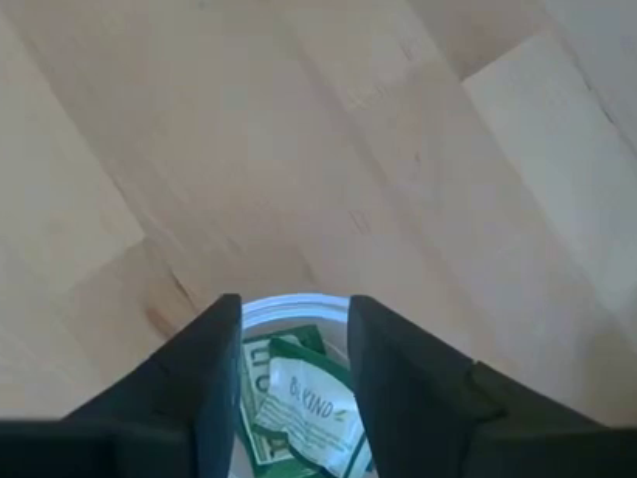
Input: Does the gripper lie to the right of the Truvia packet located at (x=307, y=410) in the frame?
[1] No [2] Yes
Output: 1
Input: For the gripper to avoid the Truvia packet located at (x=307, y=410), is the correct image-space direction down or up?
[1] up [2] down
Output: 1
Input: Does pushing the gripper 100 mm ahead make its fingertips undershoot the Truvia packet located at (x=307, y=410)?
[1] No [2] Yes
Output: 1
